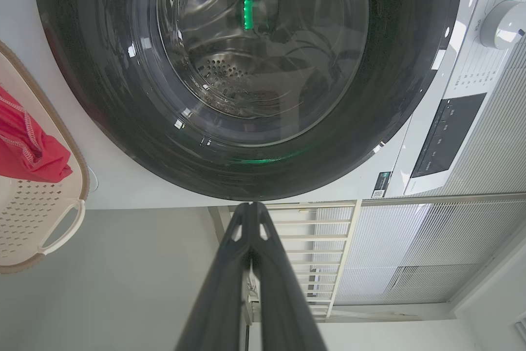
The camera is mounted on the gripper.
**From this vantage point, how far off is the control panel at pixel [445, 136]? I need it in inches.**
~14.4 inches

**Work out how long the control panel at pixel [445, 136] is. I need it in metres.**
~0.132 metres

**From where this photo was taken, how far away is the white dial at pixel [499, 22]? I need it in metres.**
~0.279 metres

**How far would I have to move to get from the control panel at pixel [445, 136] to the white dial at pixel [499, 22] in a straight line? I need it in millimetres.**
~157 millimetres

